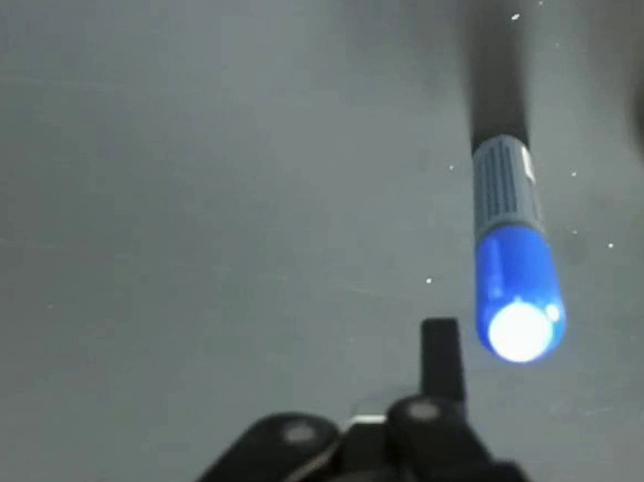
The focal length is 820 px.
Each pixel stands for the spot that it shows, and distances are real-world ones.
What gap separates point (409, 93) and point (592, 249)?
8.4cm

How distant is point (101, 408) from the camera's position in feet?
1.109

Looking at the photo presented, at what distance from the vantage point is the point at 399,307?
0.298 m

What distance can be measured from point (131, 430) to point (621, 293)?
201 millimetres

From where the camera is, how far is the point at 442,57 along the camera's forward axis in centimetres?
25.8

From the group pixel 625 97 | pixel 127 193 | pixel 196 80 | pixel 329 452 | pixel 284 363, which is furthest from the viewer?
pixel 284 363

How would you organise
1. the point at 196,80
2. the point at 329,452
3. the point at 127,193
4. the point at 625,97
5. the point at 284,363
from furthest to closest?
the point at 284,363, the point at 127,193, the point at 196,80, the point at 625,97, the point at 329,452

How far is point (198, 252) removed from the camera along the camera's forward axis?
30.1cm

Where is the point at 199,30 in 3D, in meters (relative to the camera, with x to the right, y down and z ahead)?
(-0.038, -0.066, 0.267)

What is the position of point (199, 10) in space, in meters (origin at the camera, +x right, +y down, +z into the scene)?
(-0.037, -0.072, 0.265)

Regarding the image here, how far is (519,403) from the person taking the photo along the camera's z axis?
1.010ft

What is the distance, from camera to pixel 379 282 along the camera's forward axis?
11.60 inches

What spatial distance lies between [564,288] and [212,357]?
13.6 cm

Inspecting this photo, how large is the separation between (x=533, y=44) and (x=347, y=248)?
9.4 centimetres

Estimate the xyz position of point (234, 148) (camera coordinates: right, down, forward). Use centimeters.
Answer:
(-2.9, -3.1, 28.2)

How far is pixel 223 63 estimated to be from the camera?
10.63 inches

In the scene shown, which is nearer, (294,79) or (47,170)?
(294,79)

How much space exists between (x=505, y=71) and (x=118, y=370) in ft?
0.613

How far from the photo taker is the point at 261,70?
10.60 inches

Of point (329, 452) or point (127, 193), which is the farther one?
point (127, 193)

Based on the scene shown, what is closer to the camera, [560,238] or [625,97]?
[625,97]

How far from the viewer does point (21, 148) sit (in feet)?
0.965

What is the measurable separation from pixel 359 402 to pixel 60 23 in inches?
6.67
